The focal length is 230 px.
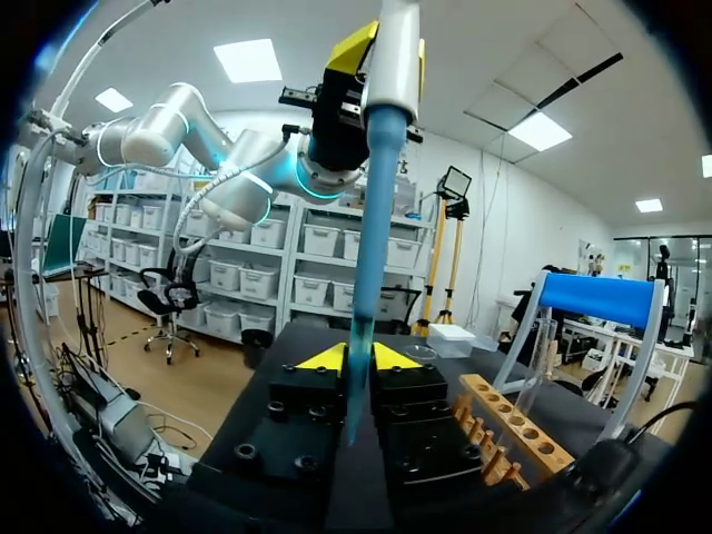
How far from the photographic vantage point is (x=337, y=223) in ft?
7.515

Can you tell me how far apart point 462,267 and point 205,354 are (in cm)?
274.2

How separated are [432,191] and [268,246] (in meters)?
1.807

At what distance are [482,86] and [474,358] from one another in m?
2.141

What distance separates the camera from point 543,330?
175 millimetres

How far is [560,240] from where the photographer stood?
273.2 cm

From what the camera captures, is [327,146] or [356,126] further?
[327,146]

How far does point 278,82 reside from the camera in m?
1.797

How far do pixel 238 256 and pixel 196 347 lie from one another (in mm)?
1033

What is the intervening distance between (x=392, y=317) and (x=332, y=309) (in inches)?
20.45

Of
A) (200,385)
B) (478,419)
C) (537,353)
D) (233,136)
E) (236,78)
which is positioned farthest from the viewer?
(233,136)

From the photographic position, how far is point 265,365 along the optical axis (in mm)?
409

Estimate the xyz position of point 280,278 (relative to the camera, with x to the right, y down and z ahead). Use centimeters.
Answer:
(-64.9, 14.7, 183.5)

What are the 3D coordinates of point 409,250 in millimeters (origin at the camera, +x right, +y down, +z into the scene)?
(410, -81, 1926)

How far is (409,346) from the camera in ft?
2.151

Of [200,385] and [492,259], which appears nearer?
[200,385]

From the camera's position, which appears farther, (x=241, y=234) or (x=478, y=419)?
(x=241, y=234)

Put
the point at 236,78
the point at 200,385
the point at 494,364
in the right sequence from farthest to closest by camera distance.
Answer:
the point at 236,78 > the point at 200,385 > the point at 494,364

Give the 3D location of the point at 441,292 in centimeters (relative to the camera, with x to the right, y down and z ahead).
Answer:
(88.2, 34.5, 245.6)

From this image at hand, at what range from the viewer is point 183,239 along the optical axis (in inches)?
63.37

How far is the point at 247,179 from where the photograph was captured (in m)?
0.306

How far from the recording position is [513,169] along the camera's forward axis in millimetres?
2610

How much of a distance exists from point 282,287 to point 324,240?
1.696ft
